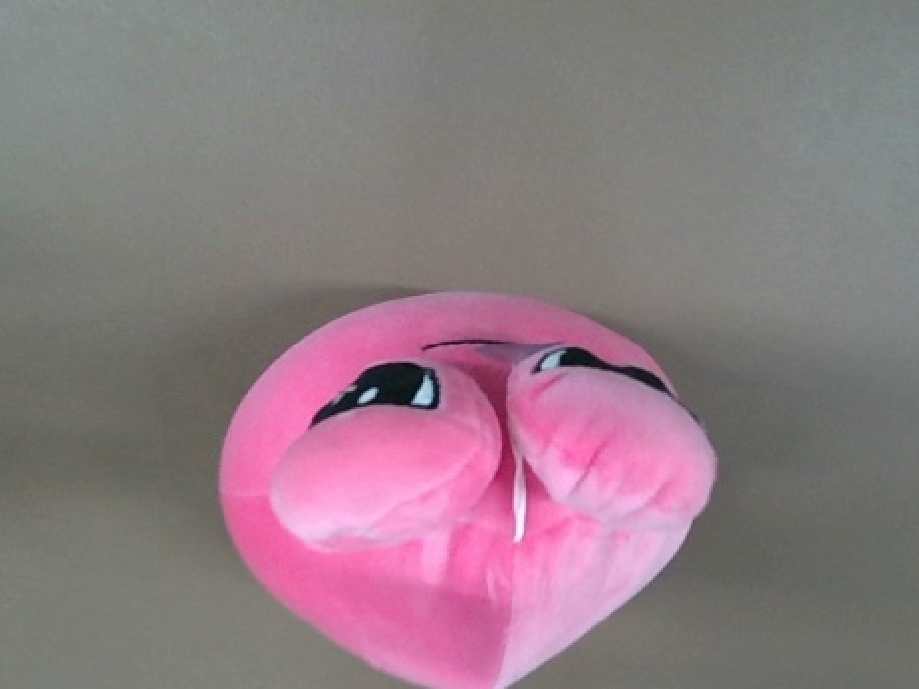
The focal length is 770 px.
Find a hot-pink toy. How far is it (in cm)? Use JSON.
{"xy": [459, 471], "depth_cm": 17.3}
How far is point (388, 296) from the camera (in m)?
0.34
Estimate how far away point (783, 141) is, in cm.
32.5
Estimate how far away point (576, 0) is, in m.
0.30
